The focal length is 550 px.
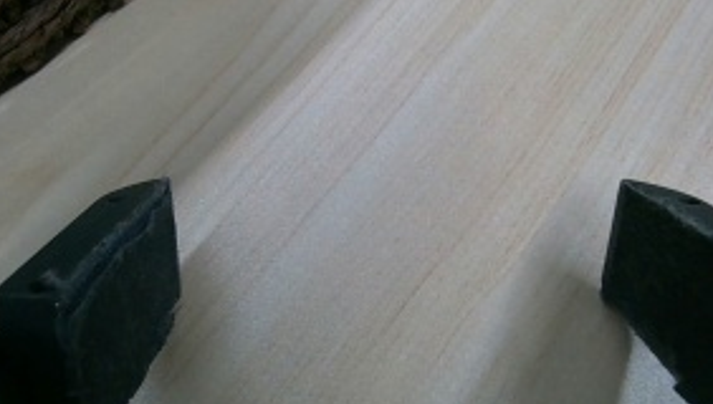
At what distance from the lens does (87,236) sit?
2.76 inches

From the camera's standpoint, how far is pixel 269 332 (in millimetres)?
101

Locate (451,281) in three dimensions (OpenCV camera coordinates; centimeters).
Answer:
(1.8, 1.5, 10.6)

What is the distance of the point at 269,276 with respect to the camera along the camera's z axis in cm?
10.6

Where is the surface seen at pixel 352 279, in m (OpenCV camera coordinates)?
(-0.001, 0.015, 0.106)

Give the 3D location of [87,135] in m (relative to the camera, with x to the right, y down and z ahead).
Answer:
(-0.059, -0.015, 0.117)

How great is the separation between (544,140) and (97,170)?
0.096m

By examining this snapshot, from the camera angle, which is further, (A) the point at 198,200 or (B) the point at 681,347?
(A) the point at 198,200

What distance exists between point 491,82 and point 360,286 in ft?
0.189

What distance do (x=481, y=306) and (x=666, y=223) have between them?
37mm

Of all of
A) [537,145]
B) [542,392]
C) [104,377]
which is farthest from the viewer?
[537,145]

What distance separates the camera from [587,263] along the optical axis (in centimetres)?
10.8

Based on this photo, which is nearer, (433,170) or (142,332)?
(142,332)

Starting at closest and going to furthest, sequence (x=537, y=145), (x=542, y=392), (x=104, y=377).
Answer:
(x=104, y=377) < (x=542, y=392) < (x=537, y=145)

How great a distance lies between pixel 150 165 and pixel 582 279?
90 mm

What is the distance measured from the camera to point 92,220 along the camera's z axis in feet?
0.245

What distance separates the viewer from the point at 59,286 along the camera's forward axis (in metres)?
0.060

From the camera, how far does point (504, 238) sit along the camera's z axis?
110 mm

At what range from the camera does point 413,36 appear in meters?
0.132

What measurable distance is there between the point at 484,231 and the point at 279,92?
0.179 ft

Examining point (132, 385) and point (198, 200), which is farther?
point (198, 200)

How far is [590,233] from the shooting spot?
111mm

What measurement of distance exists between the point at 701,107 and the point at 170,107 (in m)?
0.120
